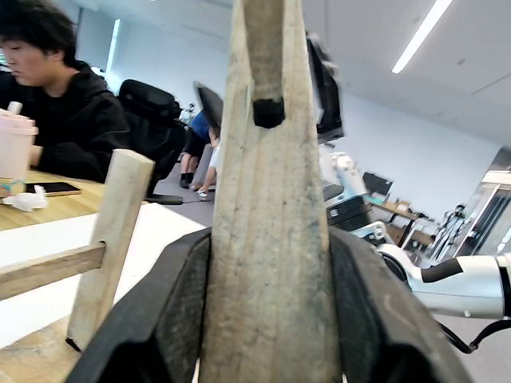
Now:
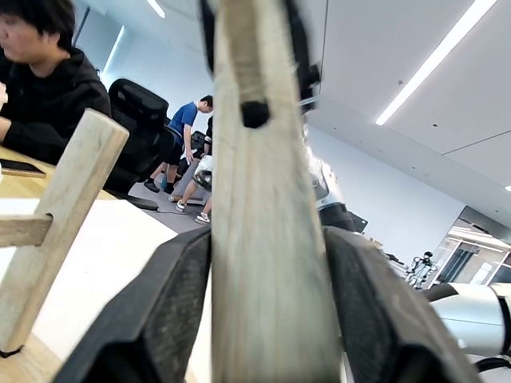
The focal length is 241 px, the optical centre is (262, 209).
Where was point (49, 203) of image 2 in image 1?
[100, 233]
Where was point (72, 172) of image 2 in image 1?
[113, 205]
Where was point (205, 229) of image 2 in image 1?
on the gripper
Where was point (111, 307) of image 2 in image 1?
on the gripper
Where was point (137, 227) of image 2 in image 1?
[169, 225]
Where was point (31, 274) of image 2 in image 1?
[98, 290]
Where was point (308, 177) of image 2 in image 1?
moved
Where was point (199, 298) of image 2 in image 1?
on the gripper
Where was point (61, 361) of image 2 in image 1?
hidden
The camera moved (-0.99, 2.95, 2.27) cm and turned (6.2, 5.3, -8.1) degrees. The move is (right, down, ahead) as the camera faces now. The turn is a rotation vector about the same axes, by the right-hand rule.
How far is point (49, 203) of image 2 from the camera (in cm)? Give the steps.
Match in image 1: (100, 233)
Lens distortion: small
Without the rotation = (100, 233) rotated by (-6.2, -5.3, 8.1) degrees = (59, 235)
Parallax in y = 235 - 203 = 32 px
Pixels from centre = 235 - 209 = 26 px
Depth = (focal length * move down - pixels from centre * move ahead) / parallax = (241 * 2.95 - 26 * 2.27) / 32 = (710.95 - 59.02) / 32 = 651.93 / 32 = 20.4 cm
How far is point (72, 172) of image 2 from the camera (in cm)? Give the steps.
Match in image 1: (113, 205)
Lens distortion: small
Without the rotation = (113, 205) rotated by (-6.2, -5.3, 8.1) degrees = (81, 208)
Parallax in y = 208 - 172 = 36 px
Pixels from centre = 208 - 209 = -1 px
Depth = (focal length * move down - pixels from centre * move ahead) / parallax = (241 * 2.95 - (-1) * 2.27) / 36 = (710.95 - (-2.27)) / 36 = 713.22 / 36 = 19.8 cm
